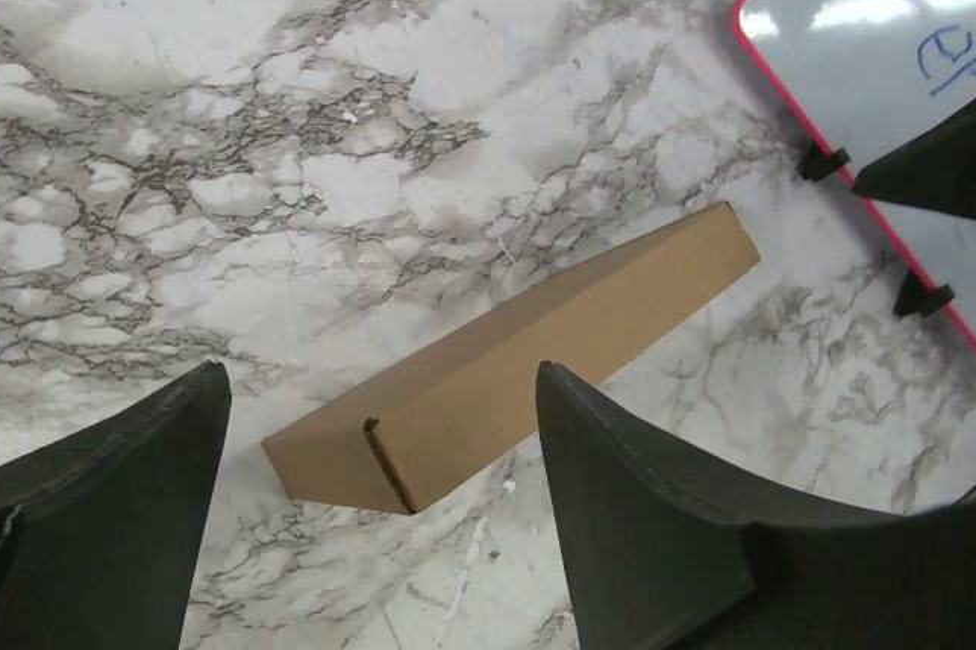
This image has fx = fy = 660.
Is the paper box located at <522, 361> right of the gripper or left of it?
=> The answer is right.
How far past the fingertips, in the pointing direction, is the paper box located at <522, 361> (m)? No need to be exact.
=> 0.04 metres more.
